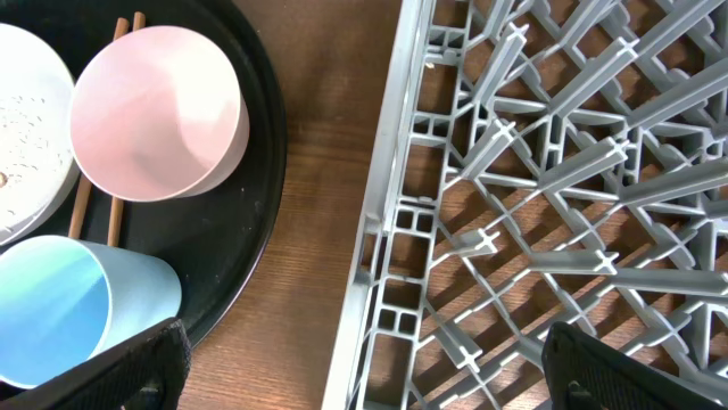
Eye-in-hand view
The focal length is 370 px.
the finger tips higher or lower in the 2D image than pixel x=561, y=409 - higher
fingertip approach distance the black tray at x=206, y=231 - 0.17 meters
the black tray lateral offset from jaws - 0.12 meters left
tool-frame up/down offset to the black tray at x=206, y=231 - 0.06 meters down
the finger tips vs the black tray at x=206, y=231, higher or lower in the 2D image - lower
